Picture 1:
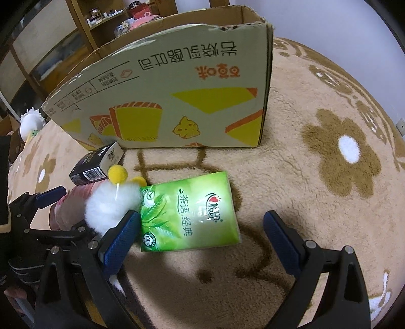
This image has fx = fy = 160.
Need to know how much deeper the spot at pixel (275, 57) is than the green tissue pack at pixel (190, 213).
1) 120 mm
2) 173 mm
1)
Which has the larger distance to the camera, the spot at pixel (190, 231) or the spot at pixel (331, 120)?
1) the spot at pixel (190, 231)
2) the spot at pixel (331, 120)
2)
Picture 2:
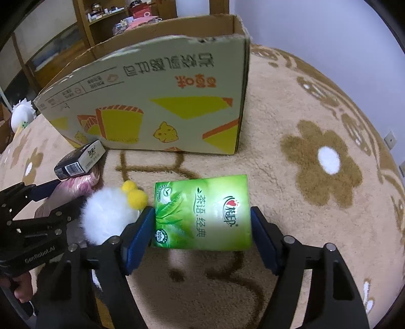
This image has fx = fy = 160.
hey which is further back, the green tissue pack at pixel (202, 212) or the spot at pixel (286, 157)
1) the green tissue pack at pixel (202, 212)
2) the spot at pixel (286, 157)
2)
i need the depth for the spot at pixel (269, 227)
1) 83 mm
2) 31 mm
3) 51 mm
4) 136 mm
1)
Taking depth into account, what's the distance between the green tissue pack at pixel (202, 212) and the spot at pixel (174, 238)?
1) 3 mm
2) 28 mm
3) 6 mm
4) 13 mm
2)
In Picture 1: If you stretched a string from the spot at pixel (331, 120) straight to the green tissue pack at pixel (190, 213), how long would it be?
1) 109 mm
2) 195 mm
2)
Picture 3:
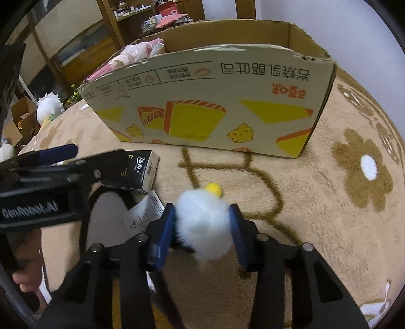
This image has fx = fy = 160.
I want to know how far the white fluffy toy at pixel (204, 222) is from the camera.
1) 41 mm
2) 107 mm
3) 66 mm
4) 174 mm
2)
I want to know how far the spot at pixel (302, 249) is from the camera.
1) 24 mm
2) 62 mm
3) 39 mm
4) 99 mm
2)
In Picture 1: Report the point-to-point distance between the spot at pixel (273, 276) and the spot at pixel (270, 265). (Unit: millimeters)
11 mm
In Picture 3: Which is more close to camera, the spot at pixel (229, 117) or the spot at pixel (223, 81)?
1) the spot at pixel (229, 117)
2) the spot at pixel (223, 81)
2)
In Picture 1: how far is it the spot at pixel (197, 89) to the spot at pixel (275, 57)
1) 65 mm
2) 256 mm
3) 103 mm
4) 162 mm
2)
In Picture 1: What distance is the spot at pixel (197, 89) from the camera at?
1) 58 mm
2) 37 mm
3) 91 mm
3)
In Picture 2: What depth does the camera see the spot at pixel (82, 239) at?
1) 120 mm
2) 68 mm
1)
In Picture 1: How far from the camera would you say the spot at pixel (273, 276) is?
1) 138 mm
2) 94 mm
2)
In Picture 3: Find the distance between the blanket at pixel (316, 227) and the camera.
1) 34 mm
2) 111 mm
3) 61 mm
2)
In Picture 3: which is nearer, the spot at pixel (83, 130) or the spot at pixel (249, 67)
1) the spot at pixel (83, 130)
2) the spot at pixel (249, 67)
2)
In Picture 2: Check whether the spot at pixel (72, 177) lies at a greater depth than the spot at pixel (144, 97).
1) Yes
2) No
1)
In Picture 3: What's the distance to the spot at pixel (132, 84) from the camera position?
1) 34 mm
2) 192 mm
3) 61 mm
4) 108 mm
4)
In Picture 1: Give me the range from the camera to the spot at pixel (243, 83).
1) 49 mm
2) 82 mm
2)
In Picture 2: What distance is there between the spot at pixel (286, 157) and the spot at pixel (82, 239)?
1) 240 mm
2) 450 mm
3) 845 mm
1)
